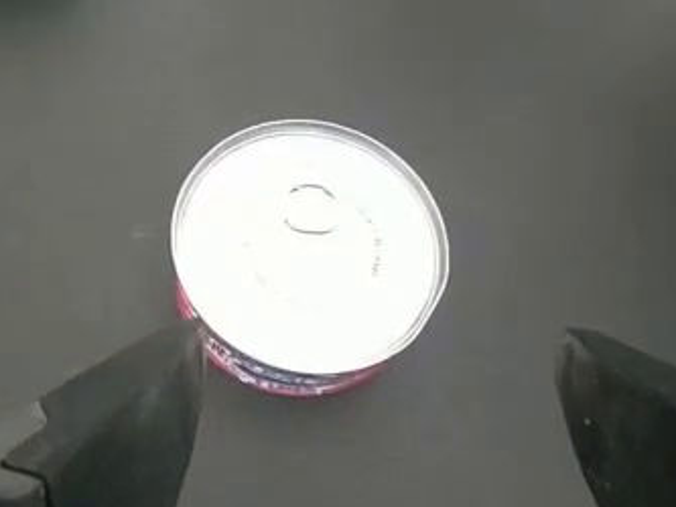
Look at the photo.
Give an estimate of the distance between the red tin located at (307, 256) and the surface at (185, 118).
3.4 inches

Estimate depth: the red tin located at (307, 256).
7.8 inches

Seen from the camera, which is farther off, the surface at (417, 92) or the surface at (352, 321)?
the surface at (417, 92)

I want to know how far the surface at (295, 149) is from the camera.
8.4 inches

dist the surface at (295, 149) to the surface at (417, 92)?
3.5 inches

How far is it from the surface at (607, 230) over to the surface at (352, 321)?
5.3 inches

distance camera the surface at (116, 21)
10.3 inches

